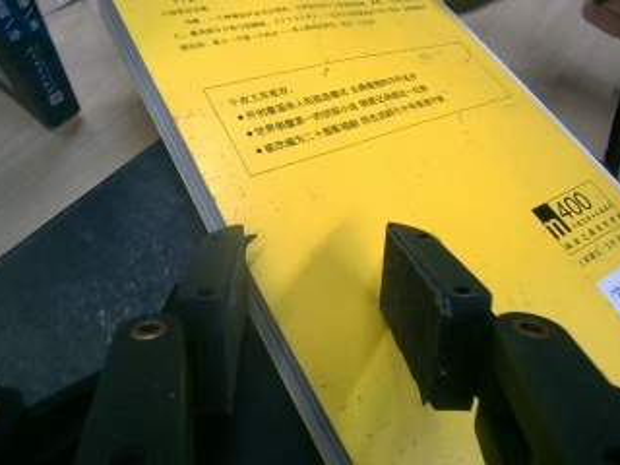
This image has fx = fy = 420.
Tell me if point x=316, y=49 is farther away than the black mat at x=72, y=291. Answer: yes
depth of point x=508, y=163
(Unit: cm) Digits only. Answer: 15.1
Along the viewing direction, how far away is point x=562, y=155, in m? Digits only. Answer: 0.165
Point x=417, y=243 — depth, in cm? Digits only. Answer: 8.8
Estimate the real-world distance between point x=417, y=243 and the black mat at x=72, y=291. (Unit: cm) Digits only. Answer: 8.9
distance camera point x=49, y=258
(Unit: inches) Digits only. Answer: 4.3
